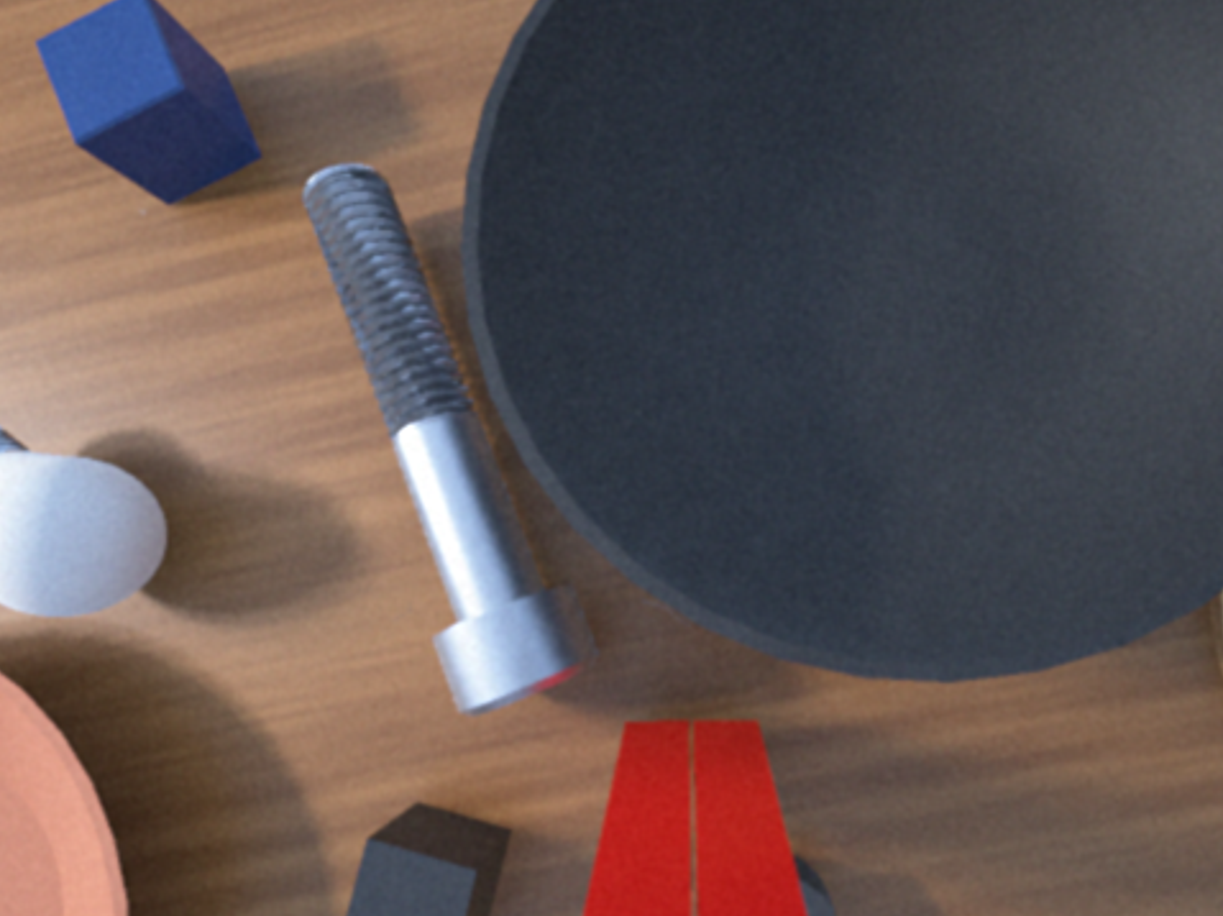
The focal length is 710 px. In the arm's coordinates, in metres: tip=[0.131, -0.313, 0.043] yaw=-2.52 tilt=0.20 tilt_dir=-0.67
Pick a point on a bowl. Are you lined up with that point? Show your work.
Bowl: at (937, 264)
Where the gripper would land: (694, 752)
Error right in the image ≈ 0.057 m
Error up in the image ≈ 0.110 m
Image right, in the arm's axes = (cos(yaw), sin(yaw)) = (cos(-2.52), sin(-2.52)) = (-0.813, -0.582)
Image up, in the arm's axes = (-sin(yaw), cos(yaw)) = (0.582, -0.813)
Move = error right · image right + error up · image up = 0.057 · (-0.813, -0.582) + 0.110 · (0.582, -0.813) = (0.018, -0.123) m
New position = tip + move = (0.131, -0.313) + (0.018, -0.123) = (0.149, -0.436) m
Distance to move = √(0.018² + (-0.123)²) = 0.124 m
Lined up (within 0.02 m)? 0.124 ≥ 0.02, so no
